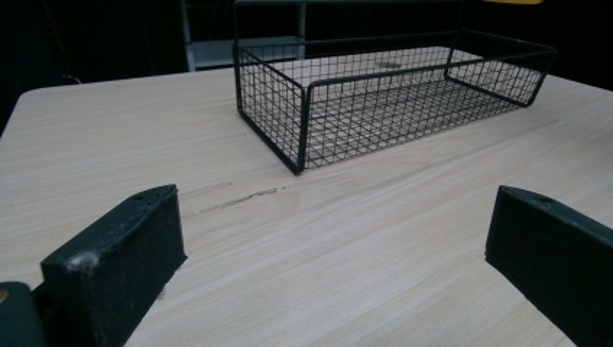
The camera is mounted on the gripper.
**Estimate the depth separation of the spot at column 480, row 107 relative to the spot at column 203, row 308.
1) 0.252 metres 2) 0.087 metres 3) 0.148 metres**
1) 0.252 metres

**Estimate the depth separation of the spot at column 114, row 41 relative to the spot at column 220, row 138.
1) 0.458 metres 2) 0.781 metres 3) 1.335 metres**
3) 1.335 metres

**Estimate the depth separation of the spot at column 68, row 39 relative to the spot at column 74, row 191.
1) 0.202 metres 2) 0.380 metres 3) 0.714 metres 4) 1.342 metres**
4) 1.342 metres

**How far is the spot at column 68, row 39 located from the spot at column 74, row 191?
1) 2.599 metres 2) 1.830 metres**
2) 1.830 metres

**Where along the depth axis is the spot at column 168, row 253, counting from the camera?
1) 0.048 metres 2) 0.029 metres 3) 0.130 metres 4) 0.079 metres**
4) 0.079 metres

